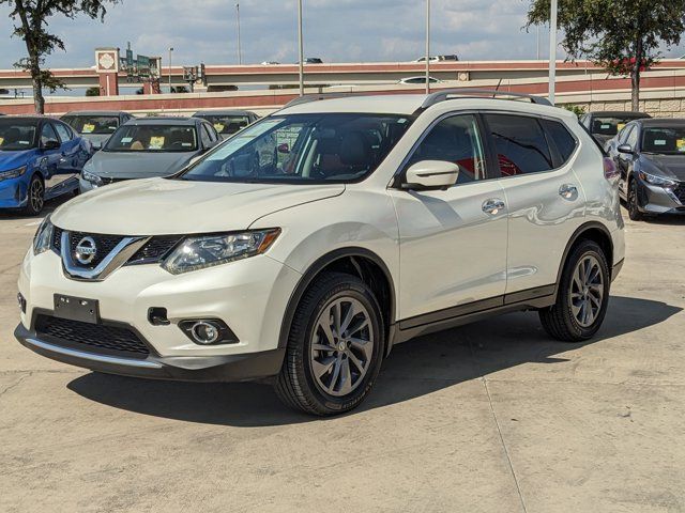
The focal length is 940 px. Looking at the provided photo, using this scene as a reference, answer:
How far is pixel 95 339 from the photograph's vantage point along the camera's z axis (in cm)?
467

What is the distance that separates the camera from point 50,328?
4848mm

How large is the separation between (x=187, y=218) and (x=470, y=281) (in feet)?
6.25

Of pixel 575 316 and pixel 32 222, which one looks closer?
pixel 575 316

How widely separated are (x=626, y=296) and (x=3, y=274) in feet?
19.9

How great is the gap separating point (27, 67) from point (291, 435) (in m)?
24.8

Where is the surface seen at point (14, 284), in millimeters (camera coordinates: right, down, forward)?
(-3073, 266, 8773)

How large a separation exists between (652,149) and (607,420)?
34.8 ft

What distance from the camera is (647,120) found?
50.1 feet

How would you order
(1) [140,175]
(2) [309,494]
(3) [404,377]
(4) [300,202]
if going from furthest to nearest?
(1) [140,175], (3) [404,377], (4) [300,202], (2) [309,494]

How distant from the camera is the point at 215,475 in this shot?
4180 millimetres

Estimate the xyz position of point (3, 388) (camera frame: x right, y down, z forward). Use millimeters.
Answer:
(-1992, 777, 5508)

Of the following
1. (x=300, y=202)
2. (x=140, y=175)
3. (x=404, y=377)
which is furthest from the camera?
(x=140, y=175)

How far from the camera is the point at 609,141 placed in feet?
57.4

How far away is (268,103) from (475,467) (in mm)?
55491

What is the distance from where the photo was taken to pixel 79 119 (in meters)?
20.5

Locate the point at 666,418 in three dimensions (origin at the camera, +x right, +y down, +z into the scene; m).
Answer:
(1.72, 0.86, 4.98)

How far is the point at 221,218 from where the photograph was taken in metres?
4.53

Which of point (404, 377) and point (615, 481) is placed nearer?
point (615, 481)

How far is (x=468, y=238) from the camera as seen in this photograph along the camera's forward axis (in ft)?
18.3

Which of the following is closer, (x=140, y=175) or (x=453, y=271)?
(x=453, y=271)

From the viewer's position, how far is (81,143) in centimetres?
1642

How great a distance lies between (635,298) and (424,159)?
3.66 meters
